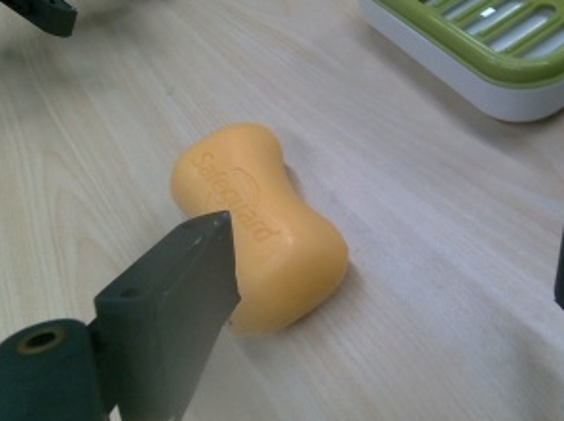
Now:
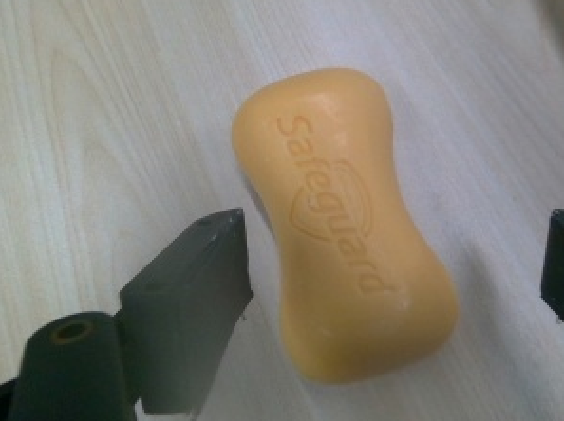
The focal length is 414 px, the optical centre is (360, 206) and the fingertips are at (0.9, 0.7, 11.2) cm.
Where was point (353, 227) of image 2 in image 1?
[246, 204]
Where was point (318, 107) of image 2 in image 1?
[217, 143]
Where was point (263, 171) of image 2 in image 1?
[186, 196]
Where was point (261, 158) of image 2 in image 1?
[183, 186]
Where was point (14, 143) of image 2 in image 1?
[28, 258]
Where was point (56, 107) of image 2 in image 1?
[58, 225]
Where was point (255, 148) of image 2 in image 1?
[180, 183]
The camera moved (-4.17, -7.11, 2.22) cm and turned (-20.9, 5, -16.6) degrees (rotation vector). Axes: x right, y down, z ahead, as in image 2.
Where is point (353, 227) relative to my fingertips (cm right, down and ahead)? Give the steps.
Match in image 1: (246, 204)
Lens distortion: small
Without the rotation = (246, 204) rotated by (20.9, -5, 16.6) degrees = (224, 2)
Parallax in y = 2 - 227 = -225 px
Pixels from centre = 2 - 206 = -204 px
Depth = (focal length * move down - pixels from centre * move ahead) / parallax = (414 * (-7.11) - (-204) * 2.22) / (-225) = (-2943.54 - (-452.88)) / (-225) = -2490.66 / (-225) = 11.1 cm
Right of the camera = (x - centre x) * depth / focal length = (353 - 360) * 11.1 / 414 = -0.2 cm
Down from the camera = (y - centre y) * depth / focal length = (227 - 206) * 11.1 / 414 = 0.6 cm
From the fingertips = (right, down, depth) - fingertips = (-0.2, 0.6, 11.1) - (0.9, 0.7, 11.2) = (-1.1, -0.1, -0.1) cm
Between the fingers? yes
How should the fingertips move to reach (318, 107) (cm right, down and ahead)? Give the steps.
Match in image 1: (217, 143)
Lens distortion: small
Without the rotation = (217, 143) rotated by (20.9, -5, 16.6) degrees = (202, -88)
Parallax in y = -88 - 107 = -195 px
Pixels from centre = -88 - 206 = -294 px
Depth = (focal length * move down - pixels from centre * move ahead) / parallax = (414 * (-7.11) - (-294) * 2.22) / (-195) = (-2943.54 - (-652.68)) / (-195) = -2290.86 / (-195) = 11.7 cm
Right of the camera = (x - centre x) * depth / focal length = (318 - 360) * 11.7 / 414 = -1.2 cm
Down from the camera = (y - centre y) * depth / focal length = (107 - 206) * 11.7 / 414 = -2.8 cm
From the fingertips = (right, down, depth) - fingertips = (-1.2, -2.8, 11.7) - (0.9, 0.7, 11.2) = (-2.1, -3.5, 0.5) cm
Between the fingers? no
